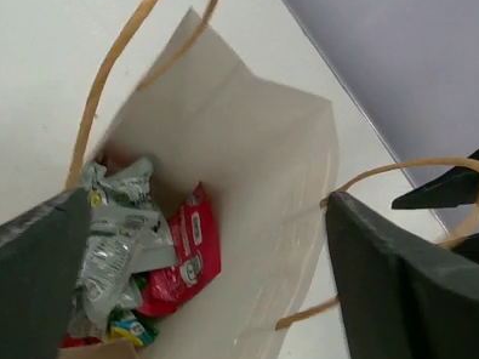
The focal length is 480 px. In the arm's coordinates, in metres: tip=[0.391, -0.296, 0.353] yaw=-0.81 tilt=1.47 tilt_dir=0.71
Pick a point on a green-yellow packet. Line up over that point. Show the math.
Green-yellow packet: pixel (133, 328)
Spot straight below the gripper: (36, 356)
Error right in the image ≈ 0.063 m
Error up in the image ≈ 0.019 m
Image right, in the arm's axes = (cos(yaw), sin(yaw)) = (cos(-0.81), sin(-0.81)) = (0.689, -0.724)
Image up, in the arm's axes = (-sin(yaw), cos(yaw)) = (0.724, 0.689)
Move = error right * image right + error up * image up = 0.063 * (0.689, -0.724) + 0.019 * (0.724, 0.689) = (0.057, -0.033) m
New position = tip + move = (0.391, -0.296) + (0.057, -0.033) = (0.448, -0.329) m
Distance to move = sqrt(0.057^2 + (-0.033)^2) = 0.066 m
Lined up before moving (within 0.02 m)? 0.066 >= 0.02, so no
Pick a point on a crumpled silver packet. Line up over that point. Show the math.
Crumpled silver packet: pixel (112, 234)
Spot straight below the gripper: (36, 356)
Error right in the image ≈ 0.026 m
Error up in the image ≈ 0.080 m
Image right, in the arm's axes = (cos(yaw), sin(yaw)) = (cos(-0.81), sin(-0.81)) = (0.689, -0.724)
Image up, in the arm's axes = (-sin(yaw), cos(yaw)) = (0.724, 0.689)
Move = error right * image right + error up * image up = 0.026 * (0.689, -0.724) + 0.080 * (0.724, 0.689) = (0.076, 0.036) m
New position = tip + move = (0.391, -0.296) + (0.076, 0.036) = (0.467, -0.260) m
Distance to move = sqrt(0.076^2 + 0.036^2) = 0.084 m
Lined up before moving (within 0.02 m)? 0.084 >= 0.02, so no
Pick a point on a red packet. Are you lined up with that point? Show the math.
Red packet: pixel (187, 254)
Spot straight below the gripper: (36, 356)
Error right in the image ≈ 0.090 m
Error up in the image ≈ 0.074 m
Image right, in the arm's axes = (cos(yaw), sin(yaw)) = (cos(-0.81), sin(-0.81)) = (0.689, -0.724)
Image up, in the arm's axes = (-sin(yaw), cos(yaw)) = (0.724, 0.689)
Move = error right * image right + error up * image up = 0.090 * (0.689, -0.724) + 0.074 * (0.724, 0.689) = (0.116, -0.014) m
New position = tip + move = (0.391, -0.296) + (0.116, -0.014) = (0.507, -0.310) m
Distance to move = sqrt(0.116^2 + (-0.014)^2) = 0.117 m
Lined up (within 0.02 m)? 0.117 >= 0.02, so no
